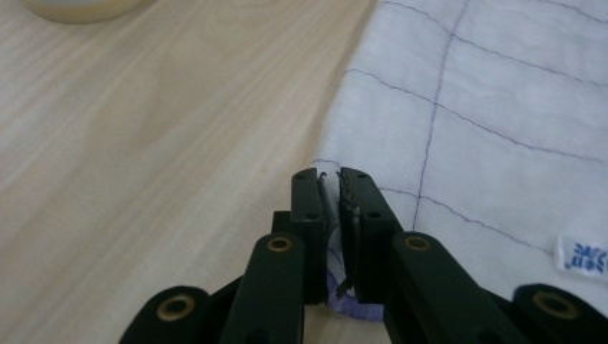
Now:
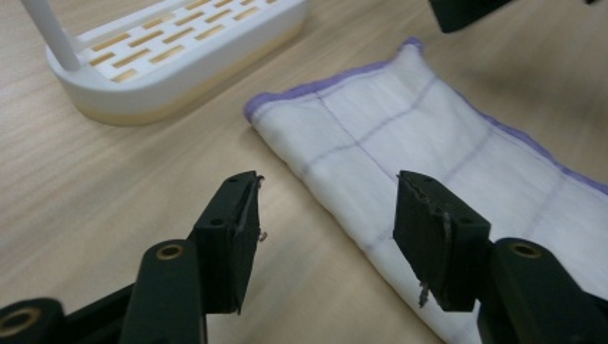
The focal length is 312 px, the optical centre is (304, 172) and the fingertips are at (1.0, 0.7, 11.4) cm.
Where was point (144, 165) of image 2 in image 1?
[123, 55]
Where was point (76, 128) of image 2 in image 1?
[41, 32]
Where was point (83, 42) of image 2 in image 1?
out of view
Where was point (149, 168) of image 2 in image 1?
[130, 57]
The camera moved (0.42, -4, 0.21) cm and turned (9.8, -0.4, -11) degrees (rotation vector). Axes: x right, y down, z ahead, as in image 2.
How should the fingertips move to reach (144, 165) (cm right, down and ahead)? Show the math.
In image 1: (123, 55)
Lens distortion: small
Without the rotation = (123, 55) rotated by (-9.8, 0.4, 11) degrees = (155, 83)
Parallax in y = 83 - 165 = -82 px
Pixels from centre = 83 - 172 = -89 px
Depth = (focal length * move down - pixels from centre * move ahead) / parallax = (312 * (-4) - (-89) * 0.21) / (-82) = (-1248 - (-18.69)) / (-82) = -1229.31 / (-82) = 15.0 cm
Right of the camera = (x - centre x) * depth / focal length = (144 - 304) * 15.0 / 312 = -7.7 cm
Down from the camera = (y - centre y) * depth / focal length = (165 - 172) * 15.0 / 312 = -0.3 cm
From the fingertips = (right, down, depth) - fingertips = (-7.7, -0.3, 15.0) - (1.0, 0.7, 11.4) = (-8.7, -1.0, 3.6) cm
Would closing now pinch that exact spot? no
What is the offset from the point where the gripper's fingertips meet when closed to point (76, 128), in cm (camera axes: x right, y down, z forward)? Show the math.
In image 1: (41, 32)
Lens distortion: small
Without the rotation = (41, 32) rotated by (-9.8, 0.4, 11) degrees = (87, 50)
Parallax in y = 50 - 128 = -78 px
Pixels from centre = 50 - 172 = -122 px
Depth = (focal length * move down - pixels from centre * move ahead) / parallax = (312 * (-4) - (-122) * 0.21) / (-78) = (-1248 - (-25.62)) / (-78) = -1222.38 / (-78) = 15.7 cm
Right of the camera = (x - centre x) * depth / focal length = (76 - 304) * 15.7 / 312 = -11.5 cm
Down from the camera = (y - centre y) * depth / focal length = (128 - 172) * 15.7 / 312 = -2.2 cm
From the fingertips = (right, down, depth) - fingertips = (-11.5, -2.2, 15.7) - (1.0, 0.7, 11.4) = (-12.5, -2.9, 4.3) cm
Would closing now pinch that exact spot? no
